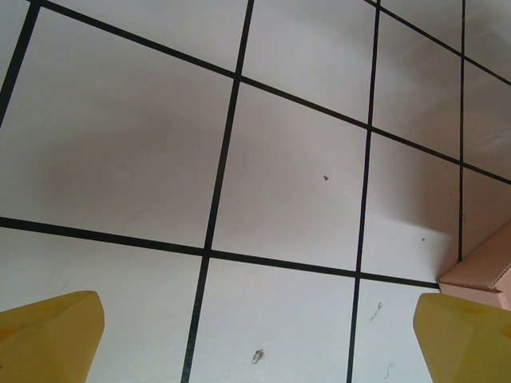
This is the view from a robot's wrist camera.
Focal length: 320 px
Operator: Give me the side offset to the box at <480, 279>, measured from the fingertips. (Unit: millimeters) Digits only. Positive means right.
Robot: 146
Operator: what's the forward distance to the box at <480, 279> from the fingertips along the approach axis
(Unit: millimeters) Digits only.
Robot: 90
